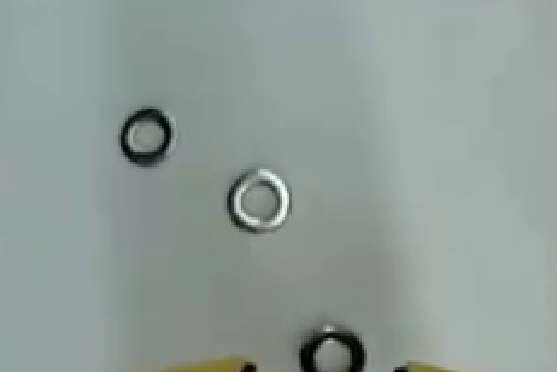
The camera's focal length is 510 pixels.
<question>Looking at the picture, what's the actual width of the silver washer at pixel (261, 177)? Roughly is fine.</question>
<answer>About 2 cm.</answer>
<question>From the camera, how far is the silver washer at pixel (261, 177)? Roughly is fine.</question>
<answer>Looks like 15 cm.</answer>
